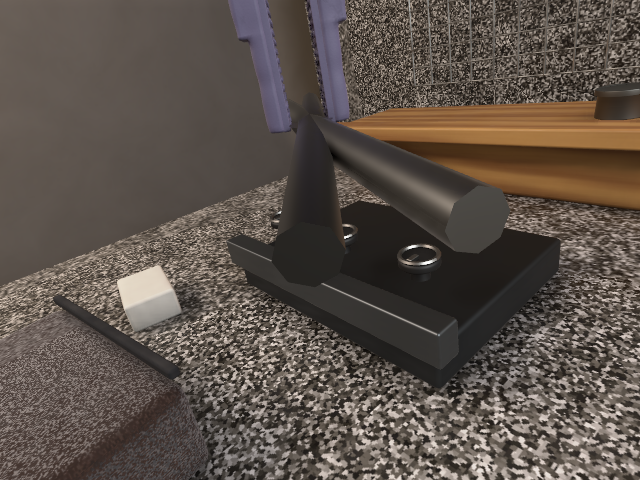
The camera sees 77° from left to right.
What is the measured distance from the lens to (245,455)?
1.183ft

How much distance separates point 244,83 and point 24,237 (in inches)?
47.55

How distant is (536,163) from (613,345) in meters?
0.42

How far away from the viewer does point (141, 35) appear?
1.72m

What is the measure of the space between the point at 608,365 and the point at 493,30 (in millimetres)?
1071

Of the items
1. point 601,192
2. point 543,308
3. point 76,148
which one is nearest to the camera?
point 543,308

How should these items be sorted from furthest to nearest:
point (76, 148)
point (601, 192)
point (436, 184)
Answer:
point (76, 148), point (601, 192), point (436, 184)

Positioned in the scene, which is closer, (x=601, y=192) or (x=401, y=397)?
(x=401, y=397)

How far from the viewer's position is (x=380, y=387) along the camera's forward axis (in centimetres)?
40.5

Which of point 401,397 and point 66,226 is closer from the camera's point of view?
point 401,397

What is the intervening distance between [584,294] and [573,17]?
94.8 centimetres

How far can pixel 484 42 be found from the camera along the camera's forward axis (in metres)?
1.26

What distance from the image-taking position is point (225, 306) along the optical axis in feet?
1.97

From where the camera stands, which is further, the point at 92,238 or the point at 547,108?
the point at 92,238

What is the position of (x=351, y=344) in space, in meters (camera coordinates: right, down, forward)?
(0.037, 0.122, 0.472)

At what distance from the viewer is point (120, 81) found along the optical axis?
1709 mm

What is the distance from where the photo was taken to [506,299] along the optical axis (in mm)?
439

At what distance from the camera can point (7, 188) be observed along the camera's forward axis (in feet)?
5.05

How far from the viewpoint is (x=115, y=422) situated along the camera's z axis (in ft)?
0.98

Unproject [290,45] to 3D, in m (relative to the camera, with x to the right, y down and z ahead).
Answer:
(-0.160, -1.055, 2.197)

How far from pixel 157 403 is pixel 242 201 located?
2.604 ft

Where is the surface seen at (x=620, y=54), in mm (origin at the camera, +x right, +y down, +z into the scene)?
(762, -471, 1027)

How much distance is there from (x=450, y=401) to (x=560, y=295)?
219 millimetres
